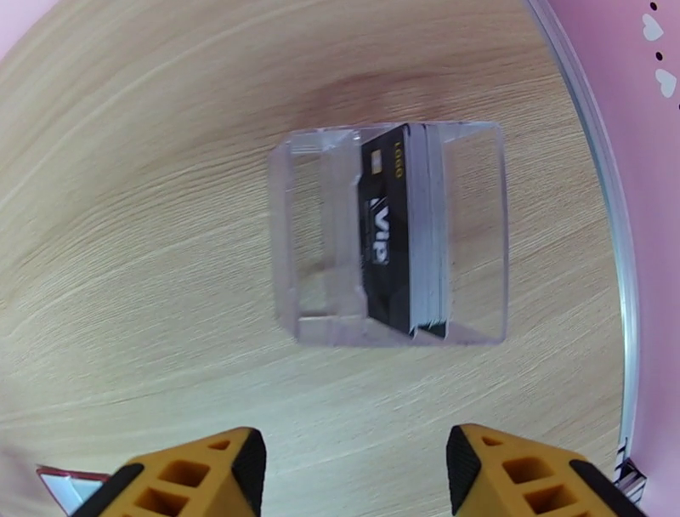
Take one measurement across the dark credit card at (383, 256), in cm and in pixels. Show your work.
Actual span ~ 8.9 cm
Edges: (383, 134), (384, 323)
Span in the image = sqrt((384 - 383)**2 + (323 - 134)**2) = 189 px
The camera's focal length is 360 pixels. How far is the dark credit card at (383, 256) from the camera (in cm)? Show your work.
Depth = focal length * actual span / span in the image = 360 * 8.9 / 189 = 17.0 cm
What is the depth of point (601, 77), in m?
0.226
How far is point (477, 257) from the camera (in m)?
0.216
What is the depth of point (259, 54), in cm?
19.6
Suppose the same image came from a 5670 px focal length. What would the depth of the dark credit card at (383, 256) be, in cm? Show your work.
Depth = focal length * actual span / span in the image = 5670 * 8.9 / 189 = 267.0 cm
